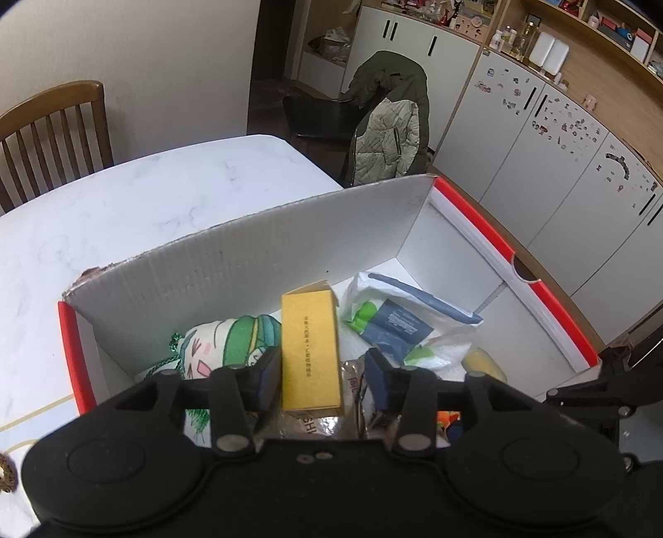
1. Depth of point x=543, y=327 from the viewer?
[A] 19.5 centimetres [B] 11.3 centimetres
A
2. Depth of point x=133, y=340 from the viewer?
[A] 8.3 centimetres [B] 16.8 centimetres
B
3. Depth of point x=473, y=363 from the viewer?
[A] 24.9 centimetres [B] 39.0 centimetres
A
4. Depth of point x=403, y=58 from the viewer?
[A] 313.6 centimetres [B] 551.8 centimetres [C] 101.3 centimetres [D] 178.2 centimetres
C
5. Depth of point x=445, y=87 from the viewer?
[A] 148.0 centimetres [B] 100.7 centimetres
A
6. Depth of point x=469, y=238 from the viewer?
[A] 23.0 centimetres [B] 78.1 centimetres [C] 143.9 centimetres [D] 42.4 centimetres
A
